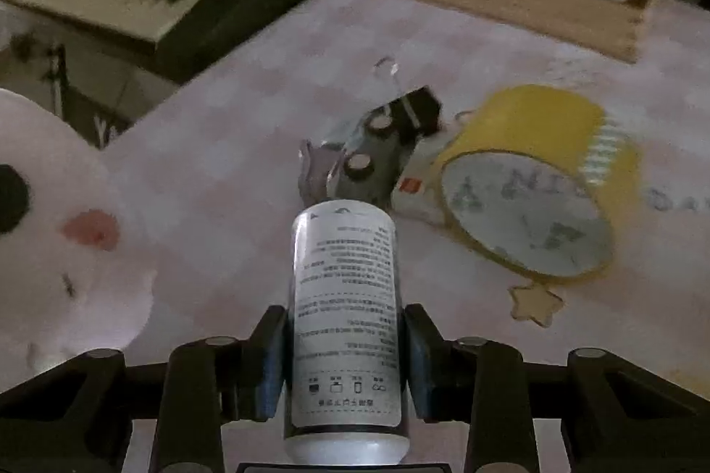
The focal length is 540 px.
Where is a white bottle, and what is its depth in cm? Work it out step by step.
Position in the image: (345, 309)
Endpoints: (291, 332), (398, 332)
Apparent span = 398 - 291 = 107 px
Real span ≈ 2.5 cm
Depth = focal length * real span / apparent span = 540 * 2.5 / 107 = 12.6 cm
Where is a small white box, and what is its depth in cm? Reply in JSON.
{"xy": [416, 186], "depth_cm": 29.0}
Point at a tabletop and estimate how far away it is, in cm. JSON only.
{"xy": [236, 122], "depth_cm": 36.1}
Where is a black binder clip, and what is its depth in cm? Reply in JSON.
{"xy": [413, 109], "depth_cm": 30.3}
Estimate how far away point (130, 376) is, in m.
0.08
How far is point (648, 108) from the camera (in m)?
0.32
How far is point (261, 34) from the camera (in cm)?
43.9
